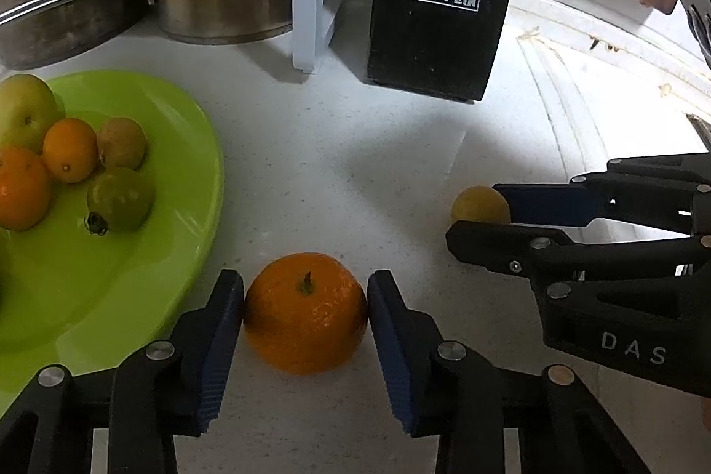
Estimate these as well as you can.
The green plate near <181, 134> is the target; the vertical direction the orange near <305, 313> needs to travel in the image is up.
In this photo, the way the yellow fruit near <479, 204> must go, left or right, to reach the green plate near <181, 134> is left.
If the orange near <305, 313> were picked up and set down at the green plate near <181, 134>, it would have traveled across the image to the left.
